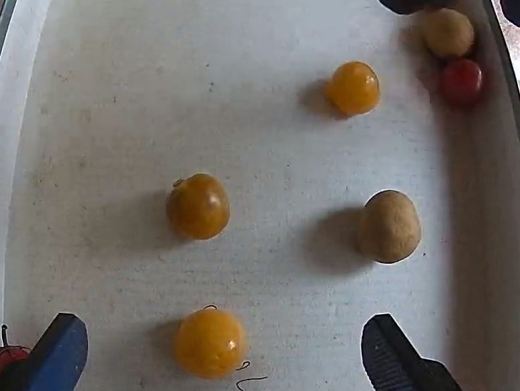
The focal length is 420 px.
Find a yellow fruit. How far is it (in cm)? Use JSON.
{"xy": [210, 338], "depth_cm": 12.7}
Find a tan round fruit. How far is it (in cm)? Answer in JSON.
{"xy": [389, 229], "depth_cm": 13.2}
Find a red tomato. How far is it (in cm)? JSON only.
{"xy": [460, 80], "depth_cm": 15.2}
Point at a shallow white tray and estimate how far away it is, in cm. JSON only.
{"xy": [180, 10], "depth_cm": 17.1}
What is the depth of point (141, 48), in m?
0.167
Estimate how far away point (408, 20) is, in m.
0.175
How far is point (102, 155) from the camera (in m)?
0.157
